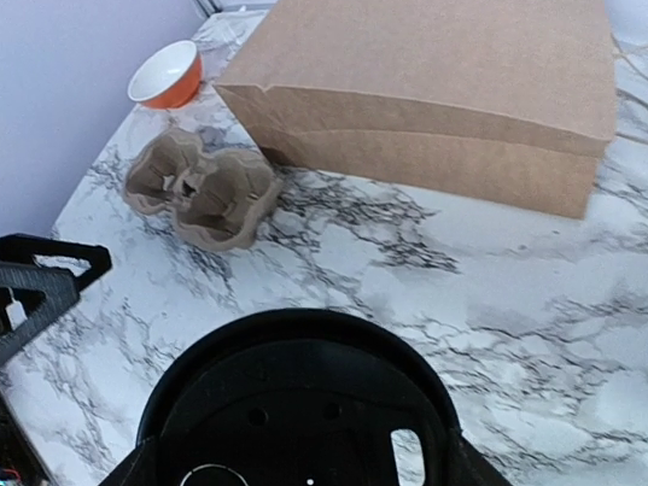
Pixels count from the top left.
**Which sits further from the lens, the point at <220, 290> or the point at <474, 399>?**
the point at <220, 290>

**Does the point at <188, 428> appear closer to the camera than the point at <266, 170> in this picture? Write 1 for yes and 0 for no.**
1

**Would you say the point at <293, 449> is behind the point at <640, 147>, depth-wise, from the camera's view? Write 1 for yes and 0 for no.**
0

**How far away from the viewer does the point at <342, 340> sit, in cm?**
about 9.9 centimetres

**Straight-line distance, the point at <220, 290> to the point at <342, 340>, in cm?**
about 30.0 centimetres

**How far are the point at <640, 147> and the point at <474, 399> from each other, in cm?**
about 27.1 centimetres

